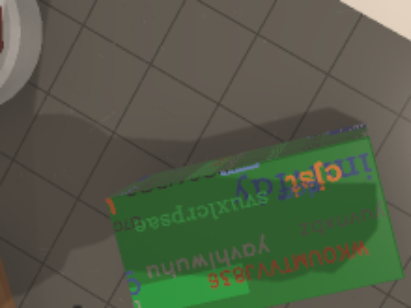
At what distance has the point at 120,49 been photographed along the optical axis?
25.8 cm

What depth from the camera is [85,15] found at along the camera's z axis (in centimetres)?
26.0

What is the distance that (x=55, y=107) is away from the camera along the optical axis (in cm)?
27.5

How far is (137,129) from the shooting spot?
0.865 feet

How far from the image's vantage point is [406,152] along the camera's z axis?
22.4cm

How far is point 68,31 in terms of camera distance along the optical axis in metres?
0.26
